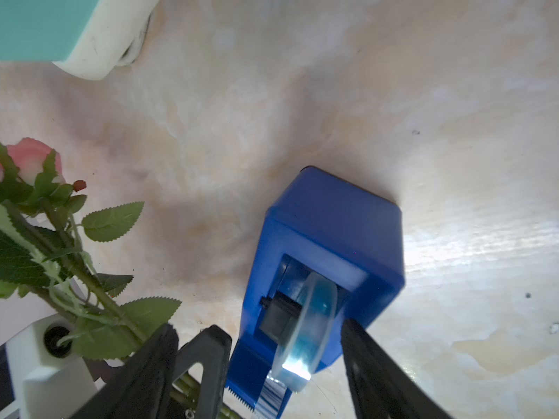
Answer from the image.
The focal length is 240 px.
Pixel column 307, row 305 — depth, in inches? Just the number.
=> 4.1
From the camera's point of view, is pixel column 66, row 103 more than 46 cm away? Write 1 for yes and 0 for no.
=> 0
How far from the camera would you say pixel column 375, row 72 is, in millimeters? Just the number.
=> 125
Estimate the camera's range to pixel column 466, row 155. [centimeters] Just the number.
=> 12.5
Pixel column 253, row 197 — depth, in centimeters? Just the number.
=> 18.2
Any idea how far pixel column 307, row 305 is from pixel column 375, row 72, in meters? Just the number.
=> 0.113
